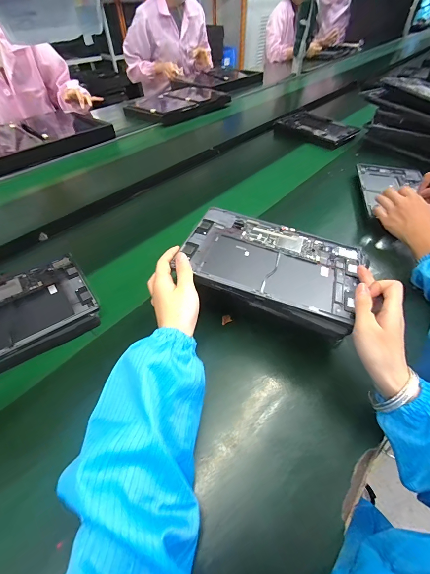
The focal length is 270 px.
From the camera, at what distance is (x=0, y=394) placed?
1.139 ft

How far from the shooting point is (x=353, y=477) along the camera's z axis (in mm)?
310

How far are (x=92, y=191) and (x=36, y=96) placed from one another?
40.5 cm

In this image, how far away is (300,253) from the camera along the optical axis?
417 mm

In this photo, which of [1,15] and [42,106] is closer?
[1,15]

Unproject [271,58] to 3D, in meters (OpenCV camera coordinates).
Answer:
(0.408, -1.640, 2.006)

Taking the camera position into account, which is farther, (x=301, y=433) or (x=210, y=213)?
(x=210, y=213)

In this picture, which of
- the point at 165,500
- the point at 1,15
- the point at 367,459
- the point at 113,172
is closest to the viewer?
the point at 165,500

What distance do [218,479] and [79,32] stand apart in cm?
109.8

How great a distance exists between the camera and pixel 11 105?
1.081m

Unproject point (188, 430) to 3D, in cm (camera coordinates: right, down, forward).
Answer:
(-2.6, 14.3, 27.1)

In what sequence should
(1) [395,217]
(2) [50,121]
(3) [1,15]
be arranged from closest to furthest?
(1) [395,217] → (3) [1,15] → (2) [50,121]

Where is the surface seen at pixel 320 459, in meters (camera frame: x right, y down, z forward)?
(0.125, 0.206, 0.318)

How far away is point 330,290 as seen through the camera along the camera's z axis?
1.221ft

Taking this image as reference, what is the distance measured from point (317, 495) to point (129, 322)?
0.349m

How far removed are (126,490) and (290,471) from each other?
0.632ft

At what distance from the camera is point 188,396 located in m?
0.276

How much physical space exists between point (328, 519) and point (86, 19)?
1196 millimetres

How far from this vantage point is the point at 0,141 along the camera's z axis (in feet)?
3.661

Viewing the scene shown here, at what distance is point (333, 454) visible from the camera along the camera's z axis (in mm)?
323

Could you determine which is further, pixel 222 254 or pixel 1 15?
pixel 1 15

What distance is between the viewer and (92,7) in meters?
0.776

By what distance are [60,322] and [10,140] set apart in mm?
1113
